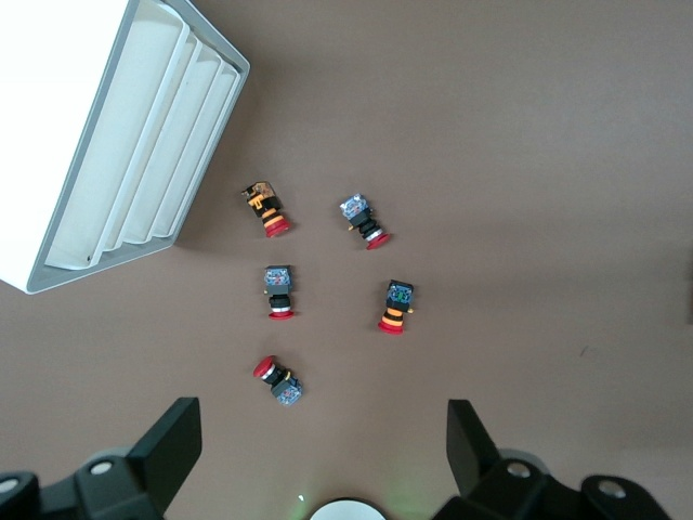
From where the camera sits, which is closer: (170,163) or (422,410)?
(170,163)

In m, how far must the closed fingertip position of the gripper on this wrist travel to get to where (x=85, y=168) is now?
0.320

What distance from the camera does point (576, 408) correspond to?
66.7 cm

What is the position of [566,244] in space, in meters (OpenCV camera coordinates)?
(0.319, -0.030, 0.614)

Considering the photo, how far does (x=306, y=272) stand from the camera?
0.635 m

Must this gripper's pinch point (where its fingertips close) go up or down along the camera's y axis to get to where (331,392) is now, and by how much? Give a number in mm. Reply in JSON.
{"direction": "down", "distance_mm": 143}

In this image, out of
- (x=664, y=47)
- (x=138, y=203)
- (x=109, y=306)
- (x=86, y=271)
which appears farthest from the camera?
(x=109, y=306)

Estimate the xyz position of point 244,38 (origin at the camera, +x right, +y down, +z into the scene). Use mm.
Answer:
(-145, -310, 571)

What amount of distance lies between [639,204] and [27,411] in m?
1.019

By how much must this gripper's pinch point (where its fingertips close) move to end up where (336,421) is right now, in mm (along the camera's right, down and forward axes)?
(-12, 195, 521)

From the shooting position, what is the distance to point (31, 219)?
34.1cm

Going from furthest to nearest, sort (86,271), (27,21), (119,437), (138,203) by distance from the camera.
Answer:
(119,437)
(138,203)
(86,271)
(27,21)

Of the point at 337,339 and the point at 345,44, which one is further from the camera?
the point at 337,339

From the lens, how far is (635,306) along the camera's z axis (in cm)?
63.0

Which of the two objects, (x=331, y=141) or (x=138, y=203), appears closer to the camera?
(x=138, y=203)

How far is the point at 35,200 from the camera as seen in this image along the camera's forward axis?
1.108 ft

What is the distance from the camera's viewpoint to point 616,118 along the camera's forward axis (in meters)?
0.577

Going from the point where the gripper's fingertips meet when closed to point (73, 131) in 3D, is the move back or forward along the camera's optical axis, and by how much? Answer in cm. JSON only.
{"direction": "forward", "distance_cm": 16.1}

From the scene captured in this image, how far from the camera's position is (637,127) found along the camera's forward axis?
0.579 metres

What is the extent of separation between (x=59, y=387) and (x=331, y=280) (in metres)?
0.491

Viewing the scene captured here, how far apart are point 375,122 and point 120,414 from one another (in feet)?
2.041

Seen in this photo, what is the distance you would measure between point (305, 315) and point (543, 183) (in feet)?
1.309

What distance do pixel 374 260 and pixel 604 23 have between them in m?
0.443

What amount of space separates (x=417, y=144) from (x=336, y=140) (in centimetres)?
11.5

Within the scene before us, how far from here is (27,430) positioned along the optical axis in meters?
0.705

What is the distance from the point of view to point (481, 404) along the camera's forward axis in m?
0.670

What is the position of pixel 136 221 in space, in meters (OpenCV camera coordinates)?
(-0.253, -0.051, 0.496)
